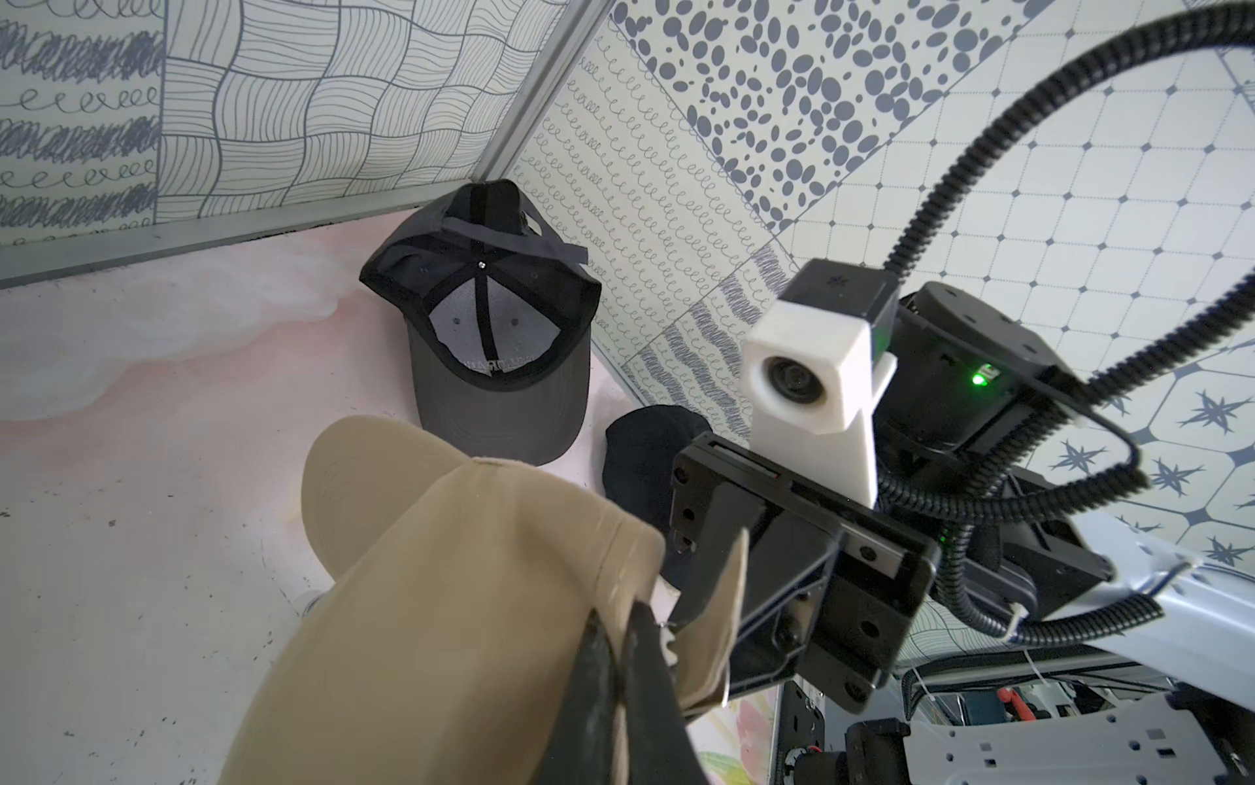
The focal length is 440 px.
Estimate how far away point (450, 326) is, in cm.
47.9
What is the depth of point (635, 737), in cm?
6.3
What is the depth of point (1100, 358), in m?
0.47
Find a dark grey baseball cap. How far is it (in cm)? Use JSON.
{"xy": [494, 292], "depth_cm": 51.1}
